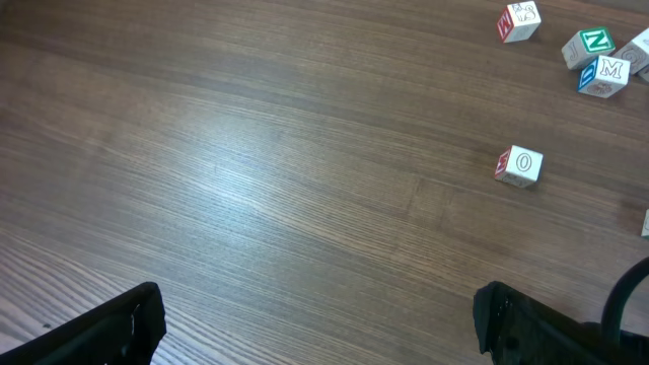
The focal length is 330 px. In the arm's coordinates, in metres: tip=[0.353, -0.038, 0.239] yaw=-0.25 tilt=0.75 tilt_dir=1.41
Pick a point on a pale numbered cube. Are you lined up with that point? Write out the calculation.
Pale numbered cube: at (591, 44)
Spot straight below the gripper: (341, 288)
Gap right in the picture ≈ 0.272 m
Gap up in the picture ≈ 0.255 m
Picture right, in the arm's axes = (cos(yaw), sin(yaw)) = (cos(-0.25), sin(-0.25)) = (0.969, -0.247)
Picture up, in the arm's axes = (-sin(yaw), cos(yaw)) = (0.247, 0.969)
Move = gap right · picture right + gap up · picture up = 0.272 · (0.969, -0.247) + 0.255 · (0.247, 0.969) = (0.327, 0.180) m
Target = tip + move = (0.353, -0.038) + (0.327, 0.180) = (0.680, 0.142) m
Length of the move = √(0.327² + 0.180²) = 0.373 m
Lined up (within 0.02 m)? 0.373 ≥ 0.02, so no
